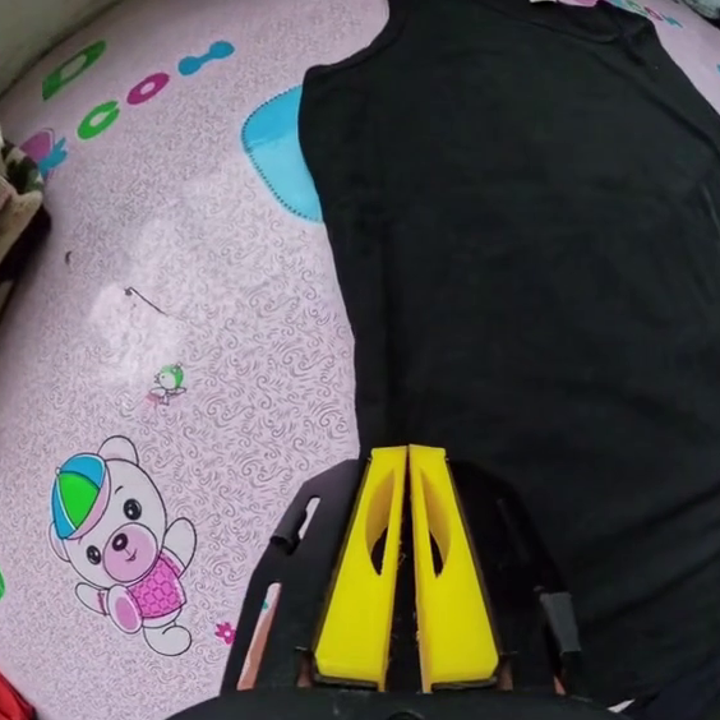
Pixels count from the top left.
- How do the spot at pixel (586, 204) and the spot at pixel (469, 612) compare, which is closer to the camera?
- The spot at pixel (469, 612)
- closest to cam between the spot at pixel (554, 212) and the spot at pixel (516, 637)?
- The spot at pixel (516, 637)
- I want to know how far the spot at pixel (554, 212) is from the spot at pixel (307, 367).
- 7 in
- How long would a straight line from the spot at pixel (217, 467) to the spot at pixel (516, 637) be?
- 7 in
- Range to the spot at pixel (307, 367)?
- 8 in
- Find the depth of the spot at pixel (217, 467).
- 7 in
